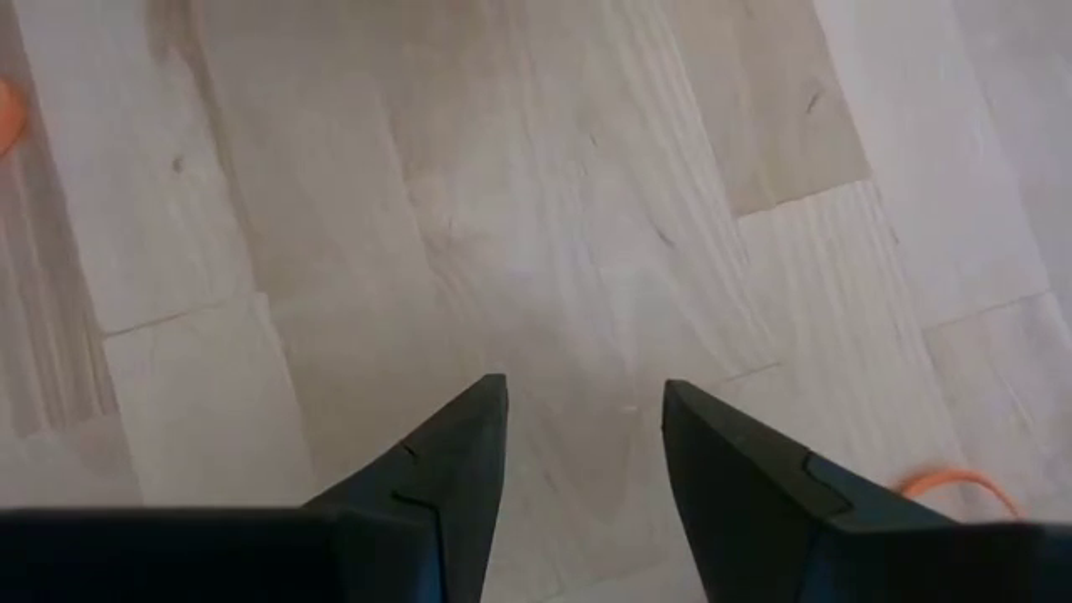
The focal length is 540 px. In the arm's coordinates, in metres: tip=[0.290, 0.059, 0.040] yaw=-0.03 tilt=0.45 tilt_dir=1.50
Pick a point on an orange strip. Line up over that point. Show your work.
Orange strip: pixel (925, 483)
Going straight down, the gripper lands at: (573, 382)
Gap right in the picture ≈ 0.109 m
Gap up in the picture ≈ -0.031 m
Picture right, in the arm's axes = (cos(yaw), sin(yaw)) = (cos(-0.03), sin(-0.03)) = (1.000, -0.030)
Picture up, in the arm's axes = (-sin(yaw), cos(yaw)) = (0.030, 1.000)
Move = gap right × picture right + gap up × picture up = 0.109 × (1.000, -0.030) + (-0.031) × (0.030, 1.000) = (0.108, -0.034) m
Target = tip + move = (0.290, 0.059) + (0.108, -0.034) = (0.398, 0.025) m
Distance to move = √(0.108² + (-0.034)²) = 0.113 m
Already lined up (within 0.02 m)? 0.113 ≥ 0.02, so no
